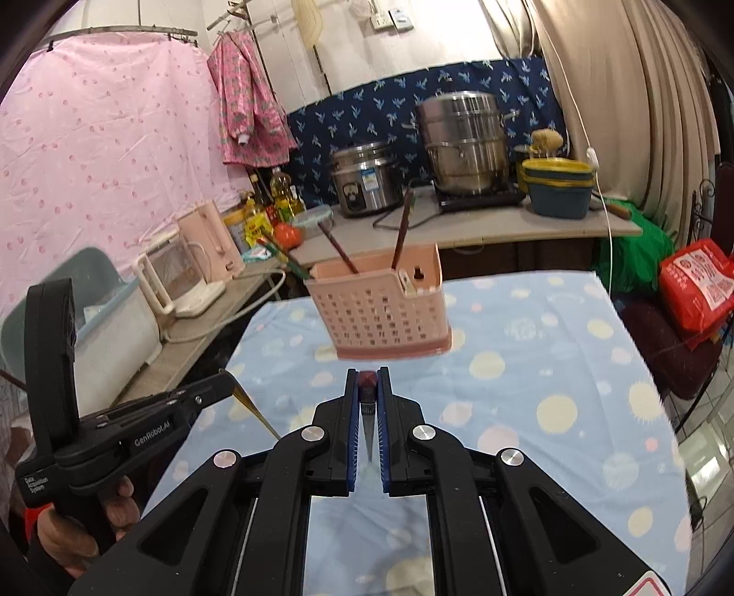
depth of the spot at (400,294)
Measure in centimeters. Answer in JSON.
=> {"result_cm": 36.2}
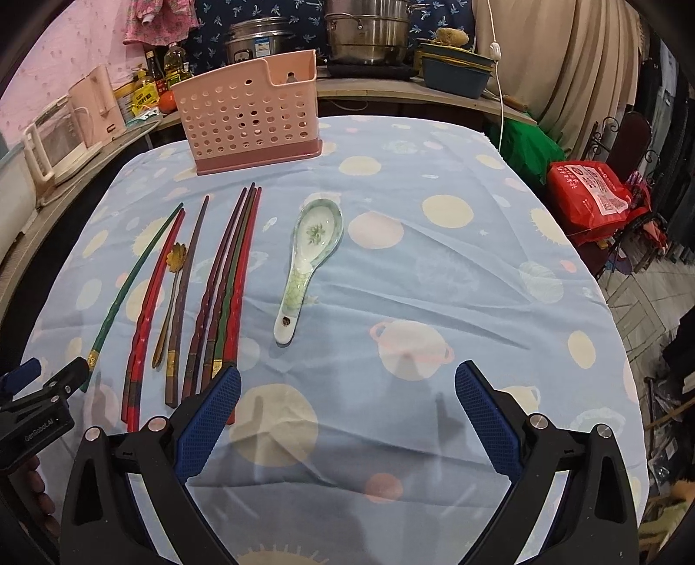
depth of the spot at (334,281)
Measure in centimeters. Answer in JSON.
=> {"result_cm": 19.3}
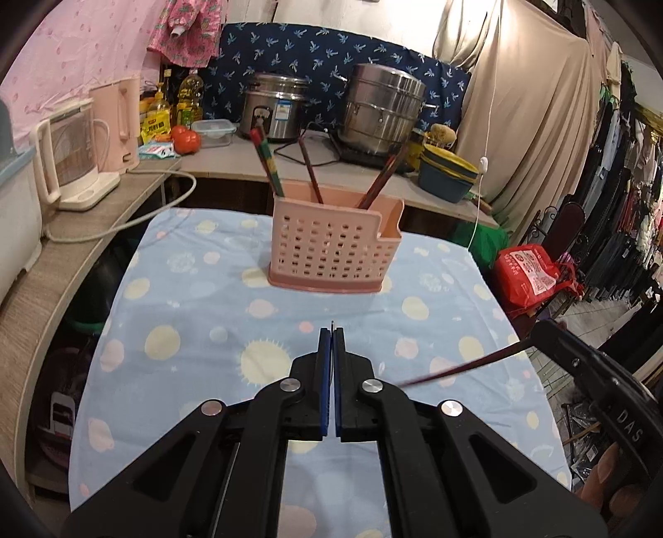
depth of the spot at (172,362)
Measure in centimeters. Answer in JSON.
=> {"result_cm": 24.9}
